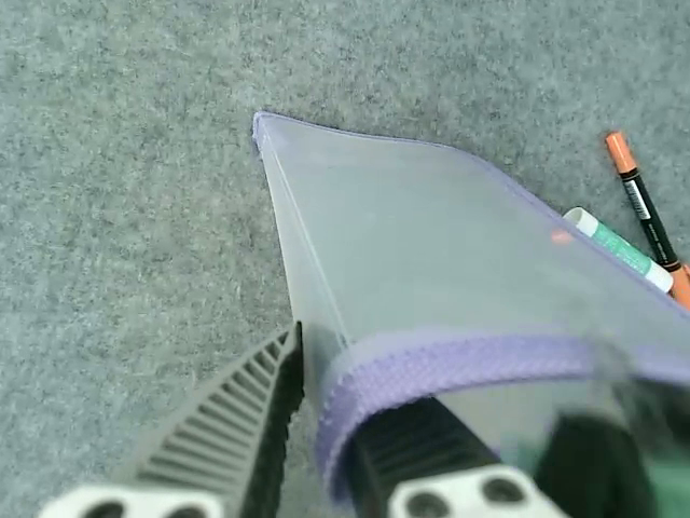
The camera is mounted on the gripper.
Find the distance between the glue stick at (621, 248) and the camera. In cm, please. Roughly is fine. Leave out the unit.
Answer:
30
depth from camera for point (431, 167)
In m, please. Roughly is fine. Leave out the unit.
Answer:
0.25
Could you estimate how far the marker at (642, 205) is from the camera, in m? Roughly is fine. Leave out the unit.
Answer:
0.32
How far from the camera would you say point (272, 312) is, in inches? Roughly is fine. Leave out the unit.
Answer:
11
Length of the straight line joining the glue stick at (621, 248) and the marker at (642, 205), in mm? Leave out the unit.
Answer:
38
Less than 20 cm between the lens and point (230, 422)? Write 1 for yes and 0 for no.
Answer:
1
